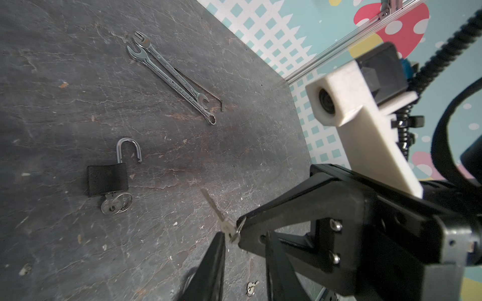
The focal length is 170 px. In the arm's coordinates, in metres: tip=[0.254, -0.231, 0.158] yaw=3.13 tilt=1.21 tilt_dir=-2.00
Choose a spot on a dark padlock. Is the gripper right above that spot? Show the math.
Dark padlock: pixel (108, 178)
Going straight down, the gripper lands at: (138, 251)
Offset right in the image ≈ -0.052 m
Offset up in the image ≈ 0.058 m
Image right, in the arm's axes = (cos(yaw), sin(yaw)) = (cos(3.13), sin(3.13)) = (-1.000, 0.012)
Image up, in the arm's axes = (-sin(yaw), cos(yaw)) = (-0.012, -1.000)
Move = offset right × image right + offset up × image up = -0.052 × (-1.000, 0.012) + 0.058 × (-0.012, -1.000) = (0.051, -0.059) m
Goal = tip + move = (0.254, -0.231) + (0.051, -0.059) = (0.305, -0.290) m
Length of the move = √(0.051² + (-0.059)²) = 0.078 m
Lined up (within 0.02 m)? 0.078 ≥ 0.02, so no
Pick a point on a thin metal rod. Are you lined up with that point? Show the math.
Thin metal rod: pixel (178, 70)
Going straight down, the gripper lands at: (138, 251)
Offset right in the image ≈ -0.016 m, ignoring height (the point only appears right of the landing spot because of the viewpoint)
Offset up in the image ≈ 0.261 m
Image right, in the arm's axes = (cos(yaw), sin(yaw)) = (cos(3.13), sin(3.13)) = (-1.000, 0.012)
Image up, in the arm's axes = (-sin(yaw), cos(yaw)) = (-0.012, -1.000)
Move = offset right × image right + offset up × image up = -0.016 × (-1.000, 0.012) + 0.261 × (-0.012, -1.000) = (0.013, -0.261) m
Goal = tip + move = (0.254, -0.231) + (0.013, -0.261) = (0.267, -0.492) m
Length of the move = √(0.013² + (-0.261)²) = 0.261 m
Lined up (within 0.02 m)? 0.261 ≥ 0.02, so no
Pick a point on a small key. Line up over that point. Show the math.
Small key: pixel (250, 287)
Going straight down, the gripper lands at: (138, 251)
Offset right in the image ≈ 0.179 m
Offset up in the image ≈ -0.044 m
Image right, in the arm's axes = (cos(yaw), sin(yaw)) = (cos(3.13), sin(3.13)) = (-1.000, 0.012)
Image up, in the arm's axes = (-sin(yaw), cos(yaw)) = (-0.012, -1.000)
Move = offset right × image right + offset up × image up = 0.179 × (-1.000, 0.012) + (-0.044) × (-0.012, -1.000) = (-0.178, 0.046) m
Goal = tip + move = (0.254, -0.231) + (-0.178, 0.046) = (0.076, -0.185) m
Length of the move = √((-0.178)² + 0.046²) = 0.184 m
Lined up before the move (within 0.02 m)? 0.184 ≥ 0.02, so no
